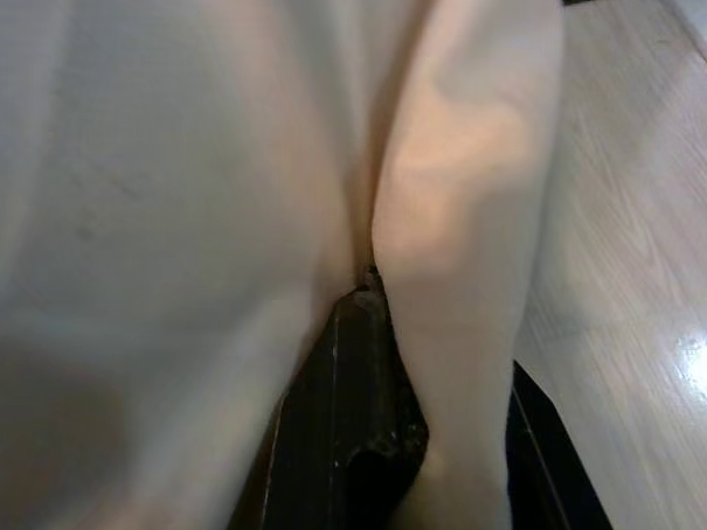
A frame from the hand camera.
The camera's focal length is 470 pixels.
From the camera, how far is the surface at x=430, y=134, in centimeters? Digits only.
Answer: 8.7
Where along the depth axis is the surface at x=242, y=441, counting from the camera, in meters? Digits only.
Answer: 0.069
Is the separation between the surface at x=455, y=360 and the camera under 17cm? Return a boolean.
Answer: True
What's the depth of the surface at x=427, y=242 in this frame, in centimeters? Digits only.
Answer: 8.1
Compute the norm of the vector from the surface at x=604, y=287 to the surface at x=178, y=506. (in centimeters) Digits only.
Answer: 55.7
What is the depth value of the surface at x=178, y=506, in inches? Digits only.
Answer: 2.5
